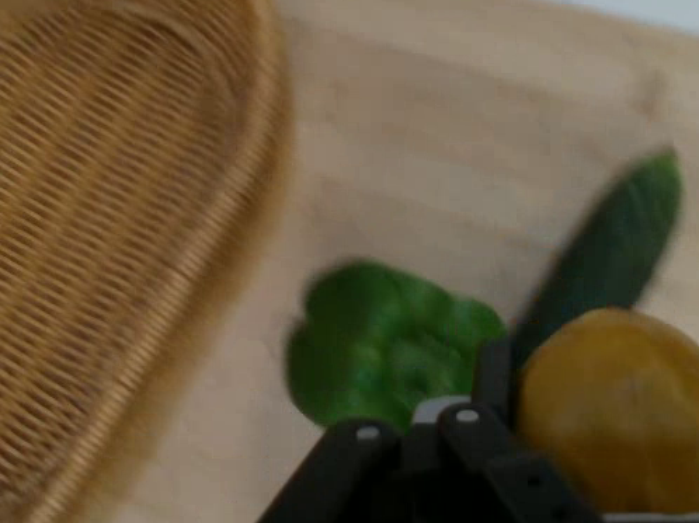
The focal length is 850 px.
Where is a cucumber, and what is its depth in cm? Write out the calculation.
Position in the image: (607, 265)
Edge pixels: (570, 243), (640, 292)
Span in pixels = sqrt((640 - 570)^2 + (292 - 243)^2) = 85 px
Physical span: about 3.5 cm
Depth = focal length * physical span / span in pixels = 850 * 3.5 / 85 = 35.0 cm
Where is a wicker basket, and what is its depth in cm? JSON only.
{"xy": [145, 97], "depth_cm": 42.0}
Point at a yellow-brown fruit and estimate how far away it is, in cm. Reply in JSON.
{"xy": [619, 394], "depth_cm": 15.1}
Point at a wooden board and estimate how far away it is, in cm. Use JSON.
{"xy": [466, 111], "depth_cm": 41.3}
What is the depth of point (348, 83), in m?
0.427
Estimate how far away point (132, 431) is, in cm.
35.6
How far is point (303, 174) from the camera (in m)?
0.414
